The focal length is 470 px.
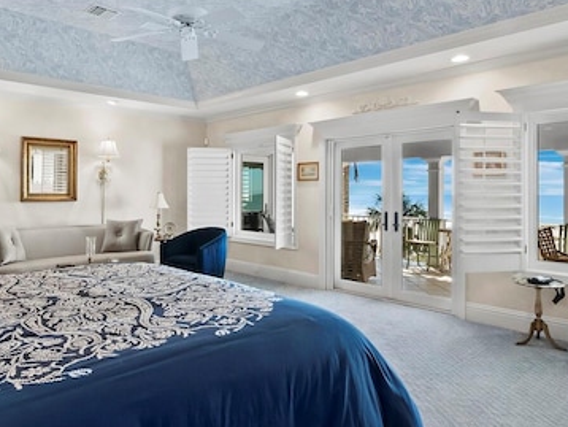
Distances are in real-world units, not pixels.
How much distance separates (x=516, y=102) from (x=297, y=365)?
3.77 meters

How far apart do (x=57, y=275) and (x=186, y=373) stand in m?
1.64

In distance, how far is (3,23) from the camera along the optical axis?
15.0 ft

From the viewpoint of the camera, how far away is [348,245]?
235 inches

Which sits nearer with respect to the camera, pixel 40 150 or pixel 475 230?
pixel 475 230

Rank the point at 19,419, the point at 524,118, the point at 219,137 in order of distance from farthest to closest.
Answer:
the point at 219,137
the point at 524,118
the point at 19,419

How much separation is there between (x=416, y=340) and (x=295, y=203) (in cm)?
270

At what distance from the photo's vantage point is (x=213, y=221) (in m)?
6.95

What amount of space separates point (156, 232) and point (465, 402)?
4.76 metres

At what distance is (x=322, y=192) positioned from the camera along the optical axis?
236 inches

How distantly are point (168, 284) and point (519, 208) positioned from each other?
3.42 metres

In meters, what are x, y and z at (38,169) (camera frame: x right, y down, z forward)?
(-3.11, -0.57, 5.85)

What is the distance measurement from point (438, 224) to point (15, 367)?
453cm

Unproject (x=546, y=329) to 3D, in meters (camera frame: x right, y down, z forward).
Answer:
(2.06, 0.90, 3.90)

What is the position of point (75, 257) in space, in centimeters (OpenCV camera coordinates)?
(-244, 51, 546)

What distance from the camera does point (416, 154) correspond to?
17.1ft

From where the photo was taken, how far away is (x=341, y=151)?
233 inches

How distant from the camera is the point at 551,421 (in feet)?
8.87

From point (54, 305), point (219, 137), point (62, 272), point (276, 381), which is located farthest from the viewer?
point (219, 137)

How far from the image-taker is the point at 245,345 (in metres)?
1.56

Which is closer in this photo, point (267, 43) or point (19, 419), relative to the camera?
point (19, 419)

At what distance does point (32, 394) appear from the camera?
115cm

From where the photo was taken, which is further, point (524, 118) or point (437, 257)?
point (437, 257)
